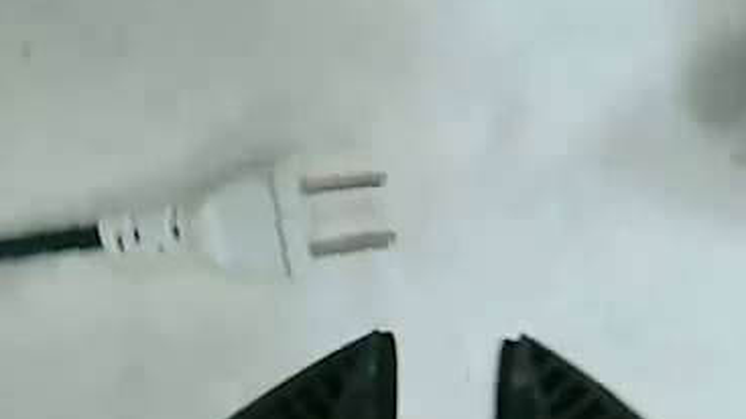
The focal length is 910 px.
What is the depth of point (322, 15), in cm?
16.4
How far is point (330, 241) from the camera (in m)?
0.17
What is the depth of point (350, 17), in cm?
16.4
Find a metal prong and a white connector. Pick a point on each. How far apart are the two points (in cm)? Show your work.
Metal prong: pixel (366, 241), depth ≈ 17.5 cm
White connector: pixel (263, 226), depth ≈ 17.3 cm
Gap in the image plane ≈ 2.0 cm
Depth gap = 17.5 - 17.3 = 0.2 cm
Total distance = √(gap in the image plane² + depth gap²) = √(2.0² + 0.2²) = 2.0 cm
